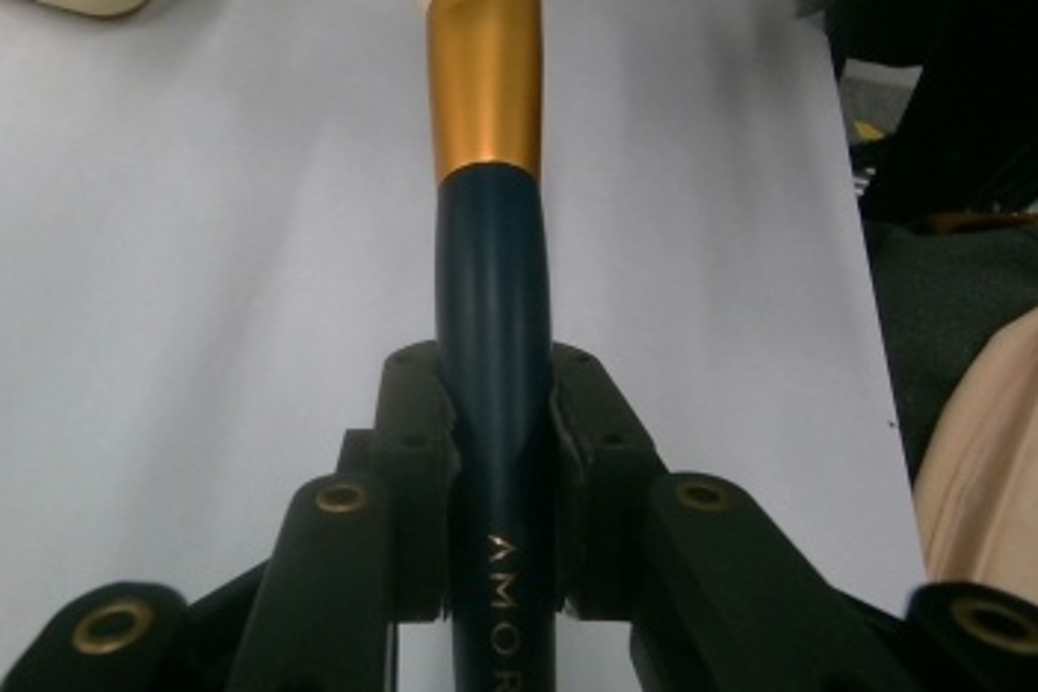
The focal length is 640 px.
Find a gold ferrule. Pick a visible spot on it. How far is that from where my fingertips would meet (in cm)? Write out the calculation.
Where the fingertips would meet: at (481, 398), depth ~ 11.4 cm
Gold ferrule: at (483, 36), depth ~ 9.6 cm
Ahead = object depth - fingertip depth = 9.6 - 11.4 = -1.8 cm
Right of the fingertips ~ -0.1 cm
Down from the fingertips ~ -5.5 cm
Straight-line distance = sqrt(ahead**2 + right**2 + down**2) = sqrt((-1.8)**2 + (-0.1)**2 + (-5.5)**2) = 5.8 cm
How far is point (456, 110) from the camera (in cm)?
9.4
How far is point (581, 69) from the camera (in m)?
0.281
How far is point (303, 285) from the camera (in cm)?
20.7
